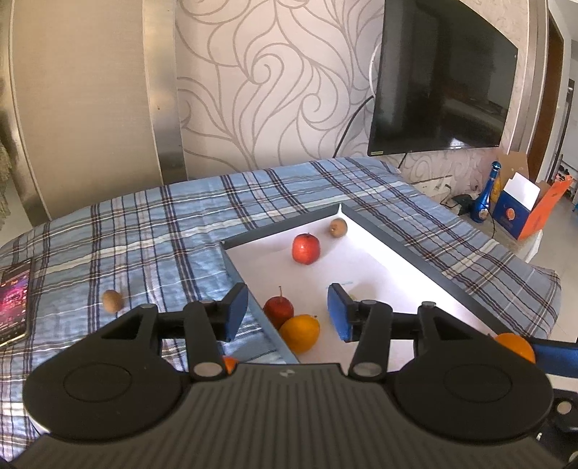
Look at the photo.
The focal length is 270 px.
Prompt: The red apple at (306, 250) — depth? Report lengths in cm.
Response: 30.1 centimeters.

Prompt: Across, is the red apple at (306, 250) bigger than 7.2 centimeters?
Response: Nope.

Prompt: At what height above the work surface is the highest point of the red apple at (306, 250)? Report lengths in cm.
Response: 3.4 centimeters.

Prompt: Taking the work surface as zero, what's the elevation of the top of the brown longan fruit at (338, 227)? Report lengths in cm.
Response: 2.1 centimeters.

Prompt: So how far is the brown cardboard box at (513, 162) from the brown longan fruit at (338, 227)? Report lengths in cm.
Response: 140.3 centimeters.

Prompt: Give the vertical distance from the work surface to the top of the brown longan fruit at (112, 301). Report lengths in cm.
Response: 1.9 centimeters.

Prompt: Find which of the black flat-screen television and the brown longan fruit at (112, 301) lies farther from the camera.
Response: The black flat-screen television.

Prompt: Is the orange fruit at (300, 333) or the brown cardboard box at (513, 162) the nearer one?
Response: The orange fruit.

